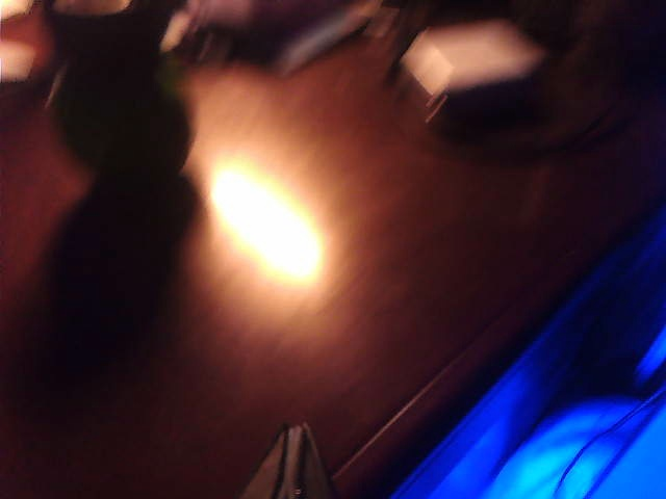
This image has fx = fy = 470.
### Is it the case that the point at <464, 182> lies farther from the camera than the point at <500, 25>? Format: JSON
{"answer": false}

### Is the point at <333, 47> more in the foreground than the apple located at <125, 125>? Format: JSON
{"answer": false}

### Quick one: depth of the point at <567, 243>, in meters? Format: JSON
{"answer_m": 0.248}

### Does the camera see the point at <613, 193> from a shorter distance than the point at <316, 373>? Format: JSON
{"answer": false}

### How distant is the point at <278, 183> from the apple located at <125, 125>, in meters? Format: JSON
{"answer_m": 0.093}

### How far into the scene is the point at <278, 183>, counting from the camera, in meters? Format: JSON
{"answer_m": 0.305}

